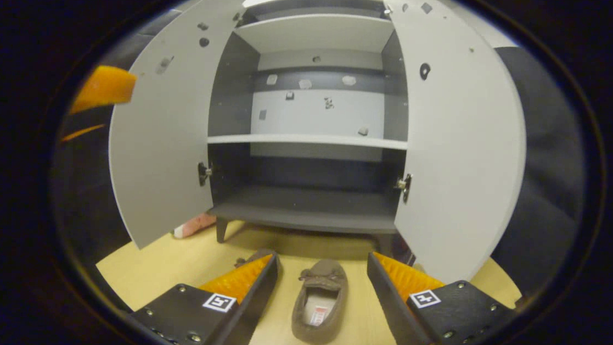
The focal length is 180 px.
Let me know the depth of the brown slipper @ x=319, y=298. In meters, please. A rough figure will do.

0.24 meters

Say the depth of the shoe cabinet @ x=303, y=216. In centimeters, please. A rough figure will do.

39 centimeters

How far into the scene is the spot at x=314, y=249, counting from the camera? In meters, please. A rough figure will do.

0.44 meters

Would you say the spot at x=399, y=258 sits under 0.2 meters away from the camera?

no

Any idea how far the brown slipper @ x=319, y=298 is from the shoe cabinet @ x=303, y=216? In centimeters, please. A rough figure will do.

21 centimeters

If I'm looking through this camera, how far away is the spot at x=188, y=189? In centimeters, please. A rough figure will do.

33 centimeters

